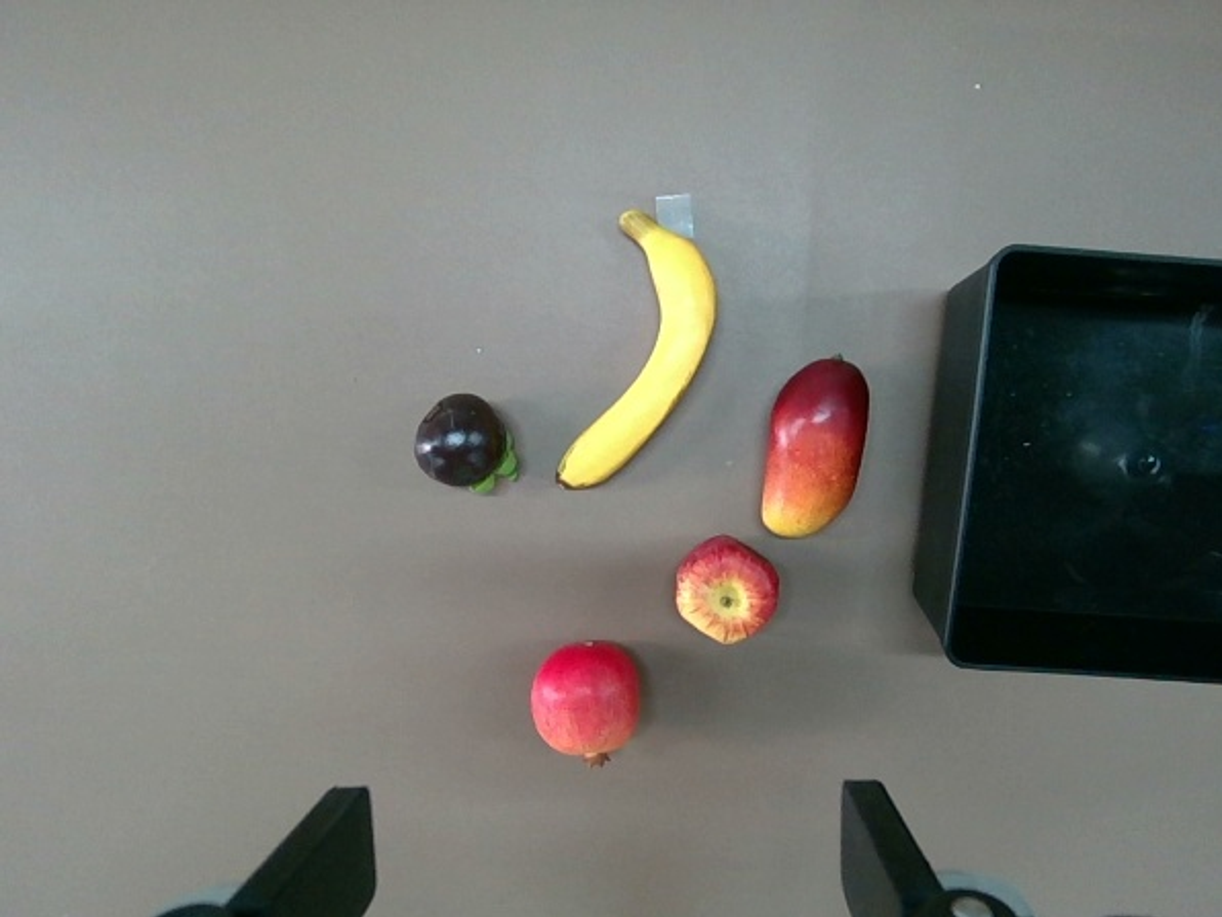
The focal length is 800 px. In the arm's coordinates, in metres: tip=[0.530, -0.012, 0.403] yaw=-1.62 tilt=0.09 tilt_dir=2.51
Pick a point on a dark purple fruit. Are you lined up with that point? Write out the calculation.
Dark purple fruit: at (462, 440)
Spot straight below the gripper: (677, 492)
Error right in the picture: about -0.138 m
Error up in the picture: about 0.044 m
Picture right, in the arm's axes = (cos(yaw), sin(yaw)) = (cos(-1.62), sin(-1.62)) = (-0.049, -0.999)
Picture up, in the arm's axes = (-sin(yaw), cos(yaw)) = (0.999, -0.049)
Move = error right * picture right + error up * picture up = -0.138 * (-0.049, -0.999) + 0.044 * (0.999, -0.049) = (0.051, 0.136) m
Goal = tip + move = (0.530, -0.012) + (0.051, 0.136) = (0.581, 0.124) m
Length of the move = sqrt(0.051^2 + 0.136^2) = 0.145 m
Lined up (within 0.02 m)? 0.145 >= 0.02, so no
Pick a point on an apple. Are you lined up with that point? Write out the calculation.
Apple: at (726, 585)
Spot straight below the gripper: (677, 492)
Error right in the picture: about 0.033 m
Error up in the picture: about -0.052 m
Picture right, in the arm's axes = (cos(yaw), sin(yaw)) = (cos(-1.62), sin(-1.62)) = (-0.049, -0.999)
Picture up, in the arm's axes = (-sin(yaw), cos(yaw)) = (0.999, -0.049)
Move = error right * picture right + error up * picture up = 0.033 * (-0.049, -0.999) + (-0.052) * (0.999, -0.049) = (-0.054, -0.030) m
Goal = tip + move = (0.530, -0.012) + (-0.054, -0.030) = (0.476, -0.042) m
Length of the move = sqrt((-0.054)^2 + (-0.030)^2) = 0.062 m
Lined up (within 0.02 m)? 0.062 >= 0.02, so no
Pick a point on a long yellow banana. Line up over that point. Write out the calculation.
Long yellow banana: at (612, 440)
Spot straight below the gripper: (677, 492)
Error right in the picture: about -0.042 m
Error up in the picture: about 0.042 m
Picture right, in the arm's axes = (cos(yaw), sin(yaw)) = (cos(-1.62), sin(-1.62)) = (-0.049, -0.999)
Picture up, in the arm's axes = (-sin(yaw), cos(yaw)) = (0.999, -0.049)
Move = error right * picture right + error up * picture up = -0.042 * (-0.049, -0.999) + 0.042 * (0.999, -0.049) = (0.044, 0.040) m
Goal = tip + move = (0.530, -0.012) + (0.044, 0.040) = (0.574, 0.028) m
Length of the move = sqrt(0.044^2 + 0.040^2) = 0.059 m
Lined up before the move (within 0.02 m)? 0.059 >= 0.02, so no
